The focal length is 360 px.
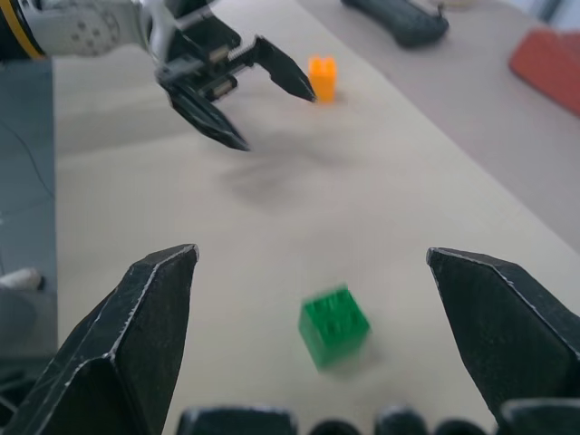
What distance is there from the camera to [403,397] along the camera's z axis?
0.21 metres

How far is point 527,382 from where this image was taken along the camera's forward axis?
65mm

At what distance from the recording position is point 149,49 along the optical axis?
307 millimetres

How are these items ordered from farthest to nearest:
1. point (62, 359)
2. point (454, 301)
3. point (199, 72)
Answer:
point (199, 72), point (454, 301), point (62, 359)

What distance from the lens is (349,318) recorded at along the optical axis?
0.21 meters

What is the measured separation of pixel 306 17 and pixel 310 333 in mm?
538

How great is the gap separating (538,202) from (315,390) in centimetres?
27.3

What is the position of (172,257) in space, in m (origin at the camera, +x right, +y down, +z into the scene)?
(-0.027, 0.009, 0.085)

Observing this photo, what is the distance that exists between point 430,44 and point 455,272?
554mm

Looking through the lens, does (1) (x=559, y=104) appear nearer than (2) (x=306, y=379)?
No

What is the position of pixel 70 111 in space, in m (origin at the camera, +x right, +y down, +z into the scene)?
(-0.236, -0.117, 0.386)

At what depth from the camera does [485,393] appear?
77mm

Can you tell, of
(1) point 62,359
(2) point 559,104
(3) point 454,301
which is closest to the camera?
(1) point 62,359

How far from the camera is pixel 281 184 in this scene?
325 mm

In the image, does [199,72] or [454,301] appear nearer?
[454,301]

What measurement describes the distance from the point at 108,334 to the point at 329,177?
29.0cm

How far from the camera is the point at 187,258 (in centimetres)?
9.4

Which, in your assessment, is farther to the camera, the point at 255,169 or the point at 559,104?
the point at 559,104

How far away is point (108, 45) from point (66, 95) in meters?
0.12

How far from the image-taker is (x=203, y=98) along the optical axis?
279 millimetres

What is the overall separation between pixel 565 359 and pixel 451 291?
33mm

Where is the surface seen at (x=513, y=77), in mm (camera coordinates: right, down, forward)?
(311, -195, 493)

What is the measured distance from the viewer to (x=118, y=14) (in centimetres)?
29.8
